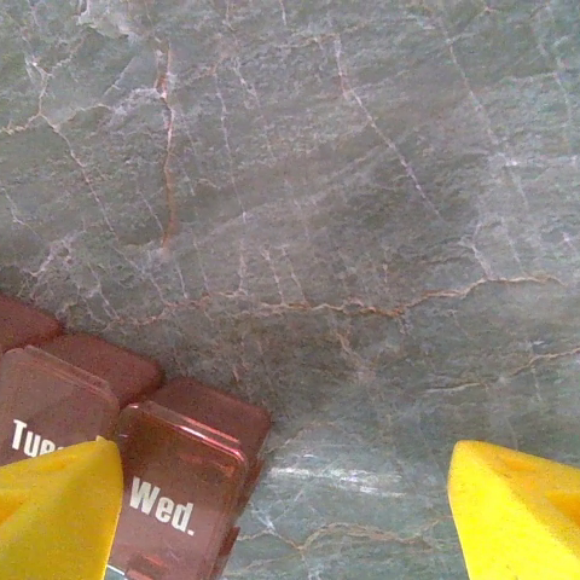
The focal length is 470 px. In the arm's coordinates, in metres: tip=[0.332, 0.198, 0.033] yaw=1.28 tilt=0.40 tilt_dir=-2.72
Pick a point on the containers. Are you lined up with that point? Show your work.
Containers: at (39, 398)
Going straight down, the gripper lands at: (304, 428)
Offset right in the image ≈ -0.050 m
Offset up in the image ≈ 0.011 m
Image right, in the arm's axes = (cos(yaw), sin(yaw)) = (cos(1.28), sin(1.28)) = (0.287, 0.958)
Image up, in the arm's axes = (-sin(yaw), cos(yaw)) = (-0.958, 0.287)
Move = offset right · image right + offset up · image up = -0.050 · (0.287, 0.958) + 0.011 · (-0.958, 0.287) = (-0.025, -0.045) m
New position = tip + move = (0.332, 0.198) + (-0.025, -0.045) = (0.307, 0.153) m
Distance to move = √((-0.025)² + (-0.045)²) = 0.051 m
Lined up (within 0.02 m)? 0.051 ≥ 0.02, so no
